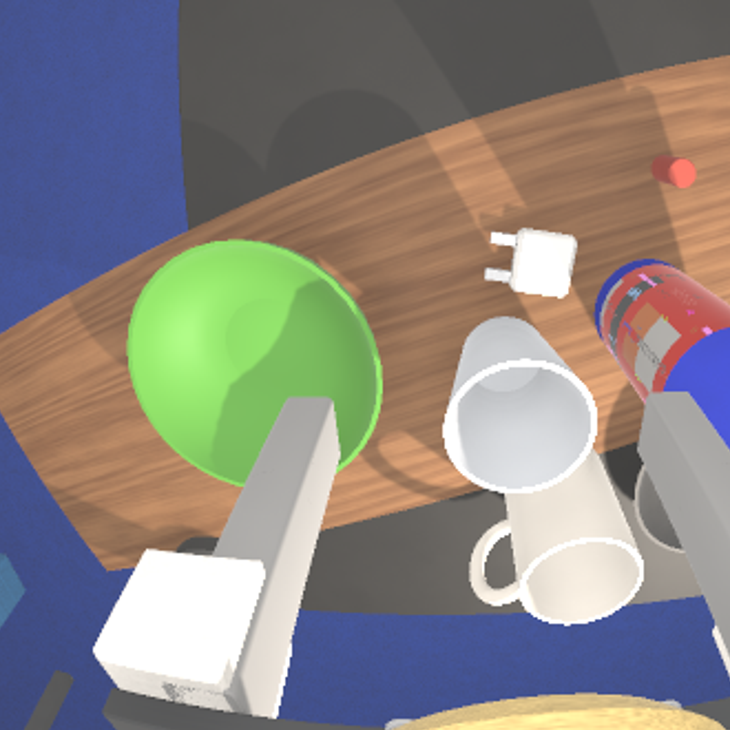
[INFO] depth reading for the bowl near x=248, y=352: 363 millimeters
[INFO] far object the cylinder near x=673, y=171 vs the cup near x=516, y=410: The cup
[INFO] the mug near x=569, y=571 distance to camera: 334 millimeters
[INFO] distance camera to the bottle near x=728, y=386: 175 millimeters
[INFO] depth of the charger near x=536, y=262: 303 millimeters
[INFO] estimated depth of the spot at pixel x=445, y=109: 288 millimeters
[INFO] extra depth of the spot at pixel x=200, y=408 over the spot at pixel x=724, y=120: 105 millimeters
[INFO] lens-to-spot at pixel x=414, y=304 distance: 338 millimeters
